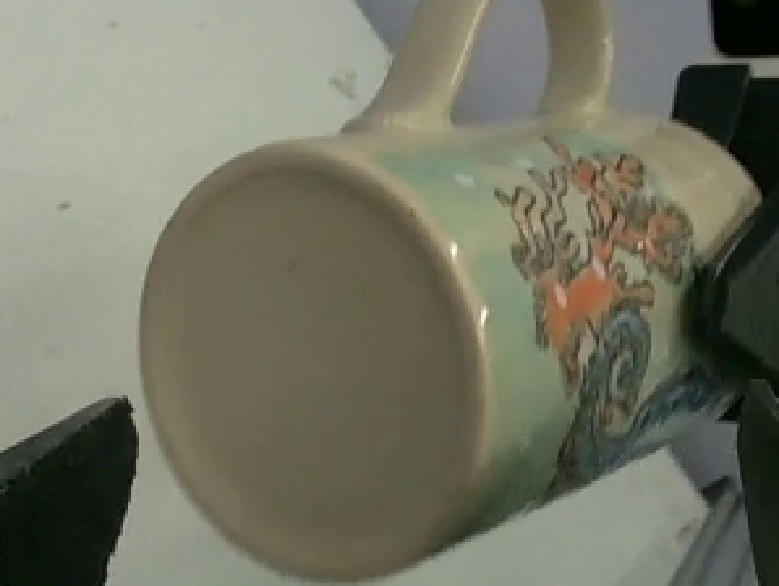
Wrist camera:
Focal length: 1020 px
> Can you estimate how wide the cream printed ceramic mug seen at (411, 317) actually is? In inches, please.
3.1
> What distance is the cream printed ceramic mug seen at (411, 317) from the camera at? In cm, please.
16.1
